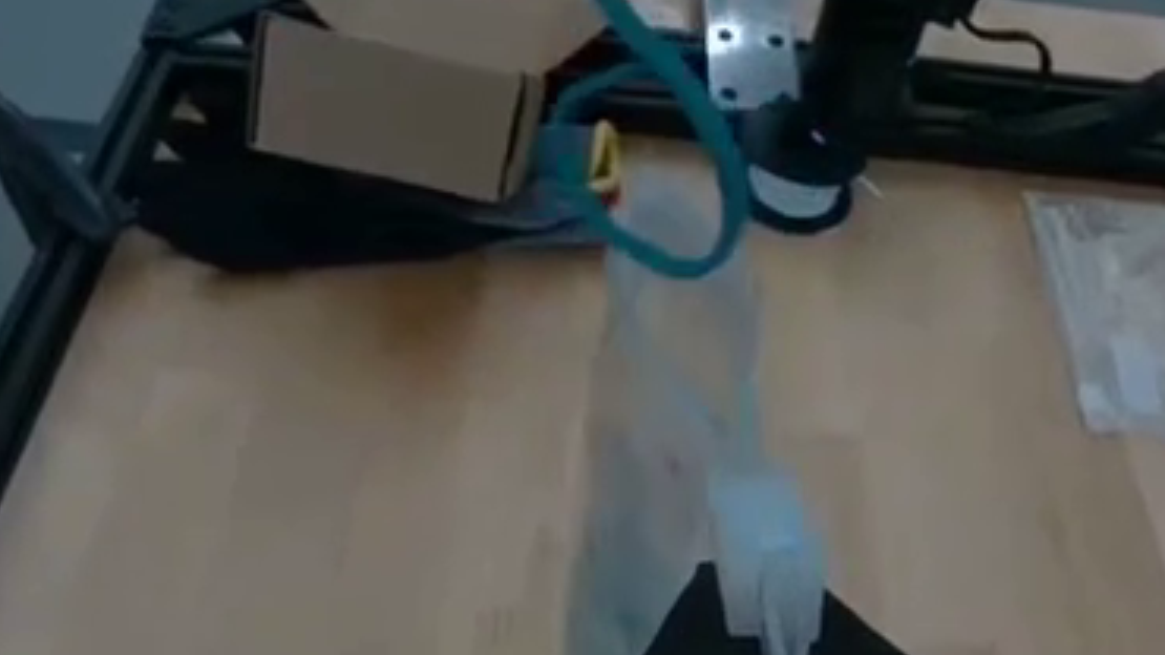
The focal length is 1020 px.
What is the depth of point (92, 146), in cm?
47.5
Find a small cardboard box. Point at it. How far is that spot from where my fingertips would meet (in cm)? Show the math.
Where the fingertips would meet: at (759, 606), depth: about 11.0 cm
Small cardboard box: at (395, 92), depth: about 39.6 cm
Forward = object depth - fingertip depth = 39.6 - 11.0 = 28.6 cm
Right of the fingertips: about -11.5 cm
Down from the fingertips: about -14.9 cm
Distance = sqrt(forward^2 + right^2 + down^2) = sqrt(28.6^2 + (-11.5)^2 + (-14.9)^2) = 34.2 cm
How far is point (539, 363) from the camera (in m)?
0.456
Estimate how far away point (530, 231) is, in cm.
48.3
